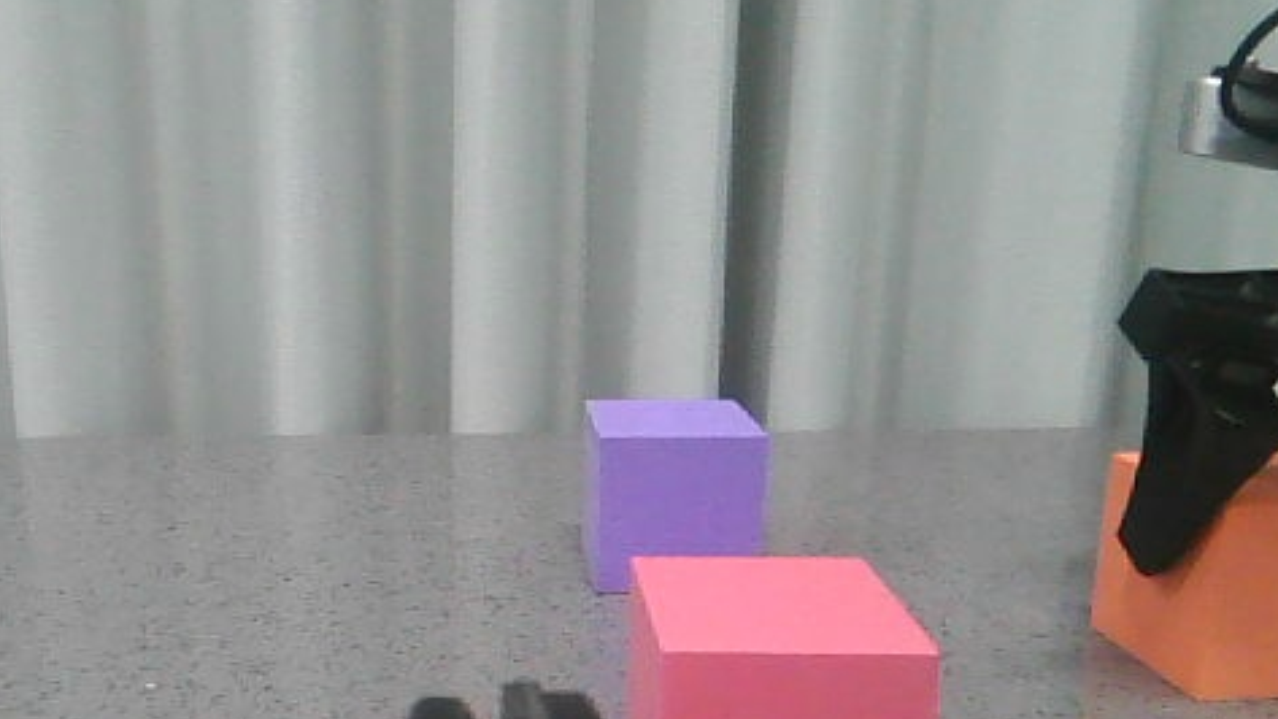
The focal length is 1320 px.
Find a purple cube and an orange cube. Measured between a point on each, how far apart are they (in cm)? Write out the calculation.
Purple cube: at (674, 466), depth ≈ 47.5 cm
Orange cube: at (1252, 620), depth ≈ 39.9 cm
Difference across the image ≈ 16.9 cm
Depth difference = 47.5 − 39.9 = 7.6 cm
Straight-line distance = √(difference across the image² + depth difference²) = √(16.9² + 7.6²) = 18.5 cm
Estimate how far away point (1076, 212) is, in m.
0.708
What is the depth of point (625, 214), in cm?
71.4
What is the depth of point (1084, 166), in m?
0.699
